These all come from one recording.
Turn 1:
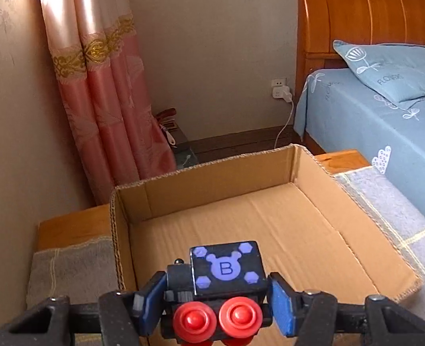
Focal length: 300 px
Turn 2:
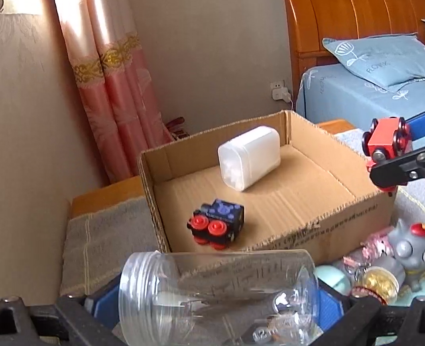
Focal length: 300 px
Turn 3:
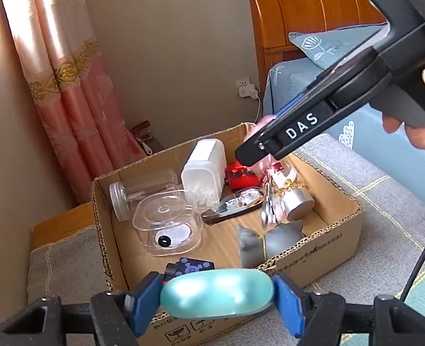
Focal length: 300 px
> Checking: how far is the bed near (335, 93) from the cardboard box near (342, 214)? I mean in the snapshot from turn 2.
Approximately 98.1 cm.
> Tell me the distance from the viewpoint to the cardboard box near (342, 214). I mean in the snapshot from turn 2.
It's 25.3 cm away.
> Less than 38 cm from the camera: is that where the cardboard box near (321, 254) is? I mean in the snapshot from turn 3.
yes
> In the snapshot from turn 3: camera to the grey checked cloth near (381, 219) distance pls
Roughly 34.0 cm from the viewpoint.
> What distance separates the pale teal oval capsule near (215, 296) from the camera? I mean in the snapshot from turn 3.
It's about 12.2 cm away.
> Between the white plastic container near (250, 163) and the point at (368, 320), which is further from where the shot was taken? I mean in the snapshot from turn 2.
That would be the white plastic container near (250, 163).
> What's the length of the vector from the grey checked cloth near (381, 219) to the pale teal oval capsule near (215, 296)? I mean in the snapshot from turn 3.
Close to 31.0 cm.
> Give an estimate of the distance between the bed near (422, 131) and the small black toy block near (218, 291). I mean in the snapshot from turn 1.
My estimate is 94.7 cm.
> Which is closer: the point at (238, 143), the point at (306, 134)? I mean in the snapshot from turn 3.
The point at (306, 134) is nearer the lens.
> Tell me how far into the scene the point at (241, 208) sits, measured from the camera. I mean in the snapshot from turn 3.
Roughly 36.4 cm.
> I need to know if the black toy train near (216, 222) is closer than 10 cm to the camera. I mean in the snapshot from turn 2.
no
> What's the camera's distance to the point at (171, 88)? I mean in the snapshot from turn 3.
The camera is 139.2 cm from the point at (171, 88).
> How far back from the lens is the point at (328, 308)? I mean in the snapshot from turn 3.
The depth is 8.3 cm.
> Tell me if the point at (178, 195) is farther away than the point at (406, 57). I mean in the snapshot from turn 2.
no
